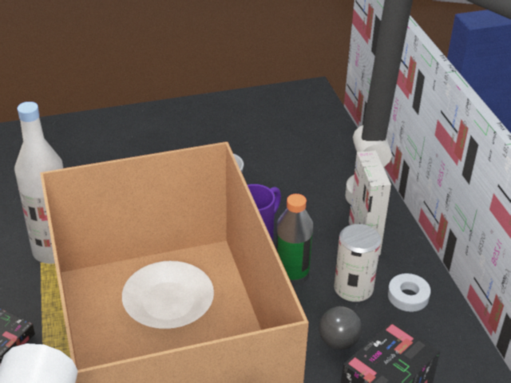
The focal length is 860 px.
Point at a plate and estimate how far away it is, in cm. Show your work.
Location: (168, 294)
Edges: (122, 294), (212, 294)
Span in pixels = 212 - 122 = 90 px
Real span ~ 14.7 cm
Depth = focal length * real span / span in pixels = 860 * 14.7 / 90 = 140.5 cm
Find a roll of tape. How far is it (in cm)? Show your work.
Location: (406, 299)
Edges: (388, 292), (429, 292)
Span in pixels = 429 - 388 = 41 px
Real span ~ 6.9 cm
Depth = focal length * real span / span in pixels = 860 * 6.9 / 41 = 144.7 cm
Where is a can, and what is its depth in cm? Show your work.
Location: (357, 262)
Edges: (352, 301), (361, 224)
Span in pixels = sqrt((361 - 352)**2 + (301 - 224)**2) = 78 px
Real span ~ 13.2 cm
Depth = focal length * real span / span in pixels = 860 * 13.2 / 78 = 145.5 cm
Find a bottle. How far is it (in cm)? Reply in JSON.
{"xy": [31, 180], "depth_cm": 136.9}
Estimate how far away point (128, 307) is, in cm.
138.5
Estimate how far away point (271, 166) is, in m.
1.706
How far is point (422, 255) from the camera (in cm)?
152.0
